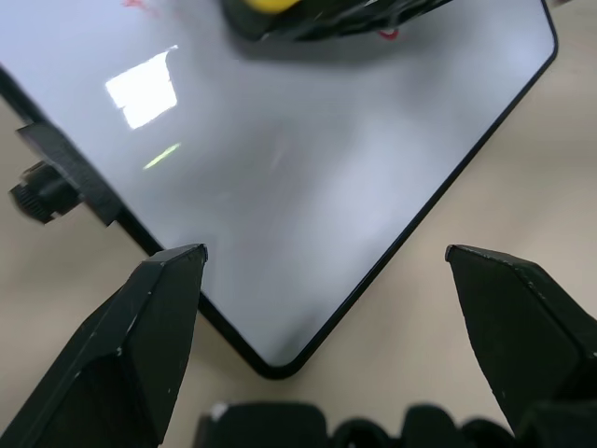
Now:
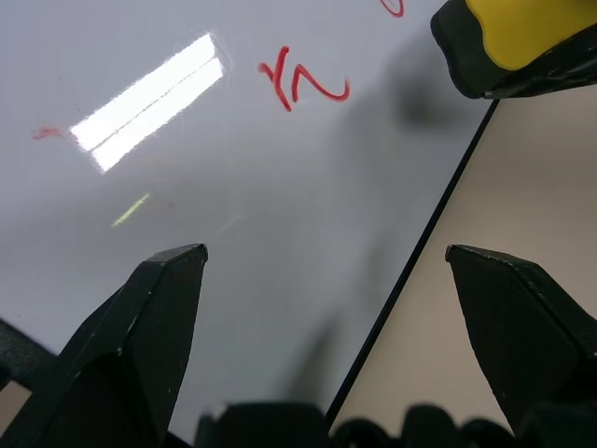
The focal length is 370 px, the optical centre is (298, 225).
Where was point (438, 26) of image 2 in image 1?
moved
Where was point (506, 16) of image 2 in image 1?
out of view
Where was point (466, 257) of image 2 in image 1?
on the gripper
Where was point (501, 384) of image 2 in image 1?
on the gripper
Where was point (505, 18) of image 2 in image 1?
out of view
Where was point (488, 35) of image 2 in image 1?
out of view
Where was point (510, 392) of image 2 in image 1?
on the gripper
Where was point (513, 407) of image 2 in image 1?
on the gripper
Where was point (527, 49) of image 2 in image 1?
out of view
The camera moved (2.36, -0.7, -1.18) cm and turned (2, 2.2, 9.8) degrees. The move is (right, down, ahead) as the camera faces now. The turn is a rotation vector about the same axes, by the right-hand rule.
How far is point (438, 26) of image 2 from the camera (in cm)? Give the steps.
Same point in image 1: it moved, so can't triangulate
Estimated depth ~ 12.6 cm
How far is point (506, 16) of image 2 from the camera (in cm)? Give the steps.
Same point in image 1: out of view, so can't triangulate
Estimated depth ~ 10.8 cm
